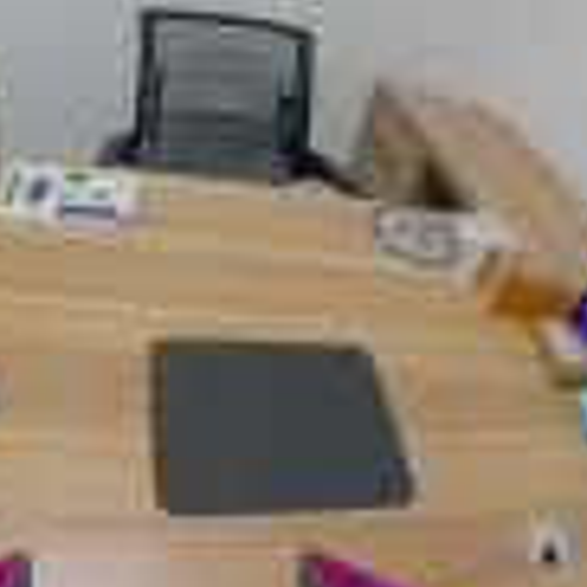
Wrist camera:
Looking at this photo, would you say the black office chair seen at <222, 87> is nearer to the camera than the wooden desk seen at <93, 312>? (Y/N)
N
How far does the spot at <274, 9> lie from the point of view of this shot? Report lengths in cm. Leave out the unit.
171.3
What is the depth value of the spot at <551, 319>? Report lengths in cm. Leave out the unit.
82.9
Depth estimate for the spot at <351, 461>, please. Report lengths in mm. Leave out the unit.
538
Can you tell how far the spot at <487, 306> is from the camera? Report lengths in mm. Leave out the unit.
806
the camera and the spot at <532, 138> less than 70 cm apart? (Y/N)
N
